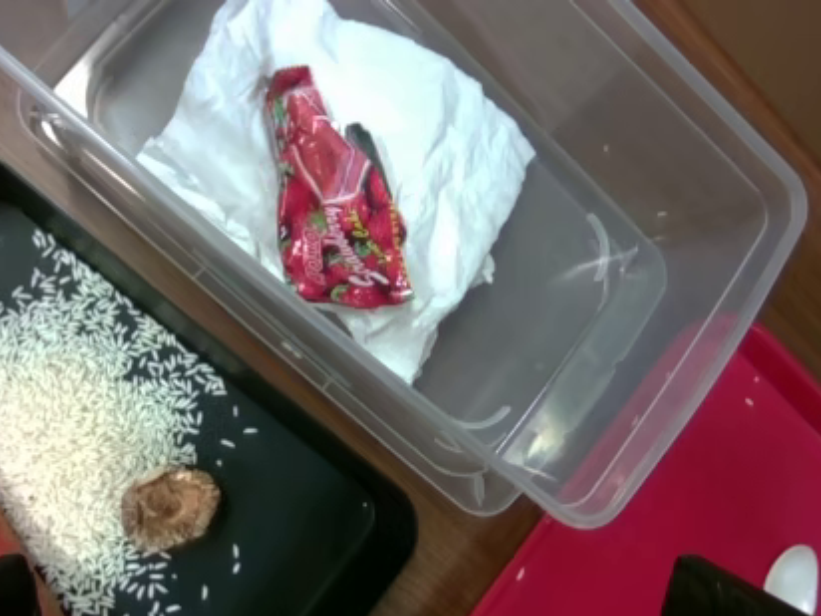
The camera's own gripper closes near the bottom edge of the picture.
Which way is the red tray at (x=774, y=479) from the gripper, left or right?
right
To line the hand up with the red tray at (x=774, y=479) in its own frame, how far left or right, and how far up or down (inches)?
right: 10.1 inches, down: 6.6 inches
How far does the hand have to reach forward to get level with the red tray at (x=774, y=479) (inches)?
9.9 inches
